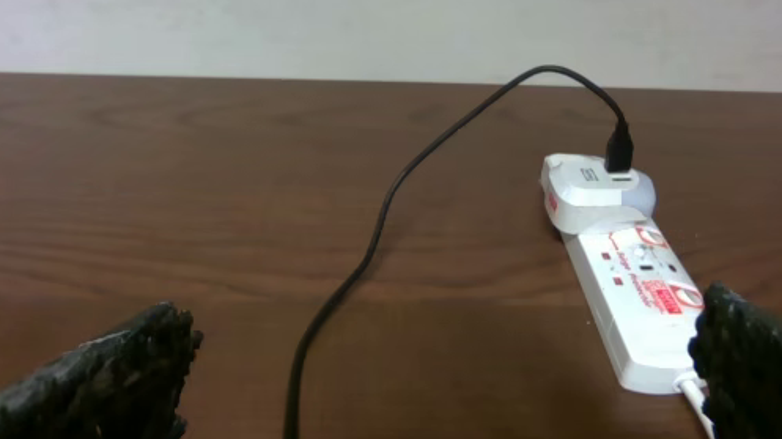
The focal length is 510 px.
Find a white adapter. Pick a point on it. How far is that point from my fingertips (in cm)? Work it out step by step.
Where the fingertips would meet: pixel (426, 345), depth ≈ 9.5 cm
White adapter: pixel (644, 296), depth ≈ 29.9 cm
Forward = object depth - fingertip depth = 29.9 - 9.5 = 20.4 cm
Right of the fingertips ≈ 12.7 cm
Down from the fingertips ≈ 4.7 cm
Distance = sqrt(forward^2 + right^2 + down^2) = sqrt(20.4^2 + 12.7^2 + 4.7^2) = 24.5 cm
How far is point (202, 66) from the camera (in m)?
0.607
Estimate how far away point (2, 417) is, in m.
0.060
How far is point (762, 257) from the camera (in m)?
0.373
